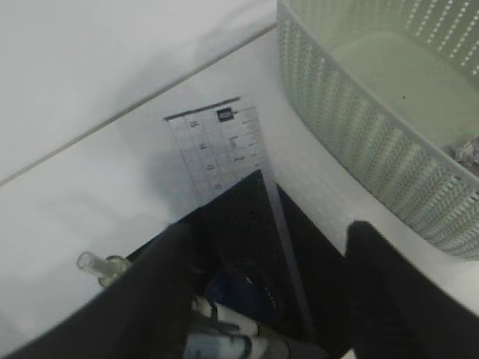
The lateral correction needed for the basket at pixel [423, 44] is to the right.
The distance between the lens and the basket at pixel [423, 44] is 38.9 cm.
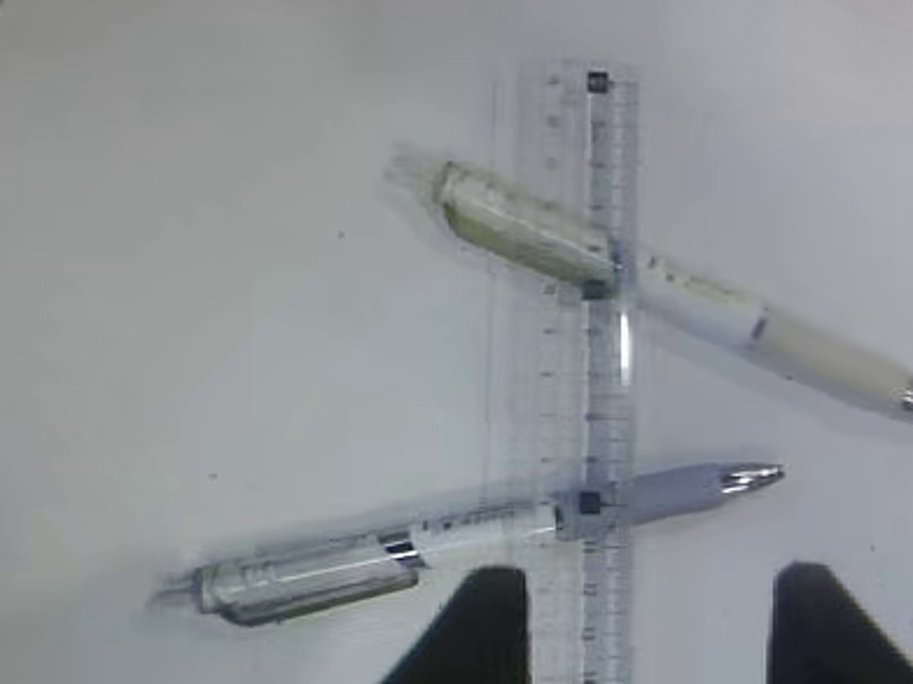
The lateral correction needed for the ruler at pixel [563, 339] is to the left.
The distance between the lens and the ruler at pixel [563, 339] is 27.7 cm.
